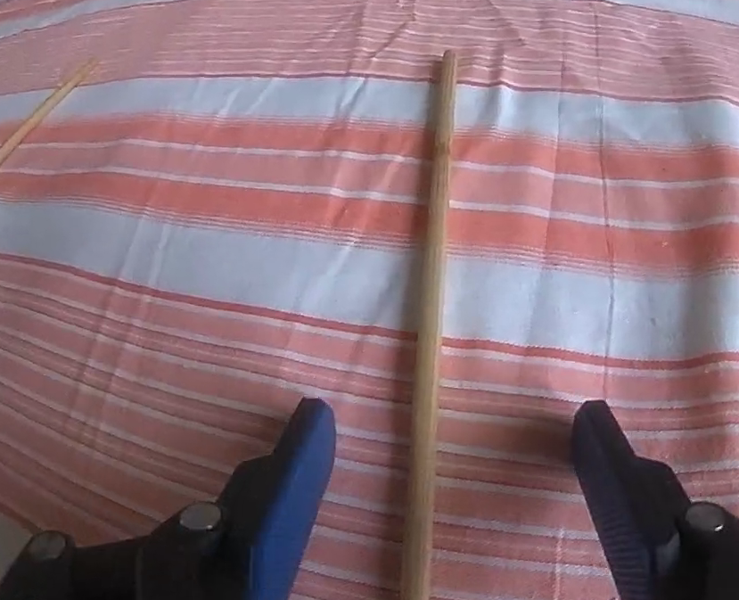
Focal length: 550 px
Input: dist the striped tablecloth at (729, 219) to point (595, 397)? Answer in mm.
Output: ~73 mm
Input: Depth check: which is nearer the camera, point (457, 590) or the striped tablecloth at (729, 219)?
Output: Point (457, 590) is closer.
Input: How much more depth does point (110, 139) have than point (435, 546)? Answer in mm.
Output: Roughly 102 mm.
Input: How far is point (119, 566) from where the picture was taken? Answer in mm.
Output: Its depth is about 72 mm.
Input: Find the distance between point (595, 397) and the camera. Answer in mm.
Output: Its depth is about 123 mm.
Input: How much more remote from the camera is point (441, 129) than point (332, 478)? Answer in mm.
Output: Looks like 58 mm.
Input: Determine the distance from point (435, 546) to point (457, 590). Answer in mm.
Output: Roughly 11 mm.
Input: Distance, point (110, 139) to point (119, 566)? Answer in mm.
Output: Close to 192 mm.
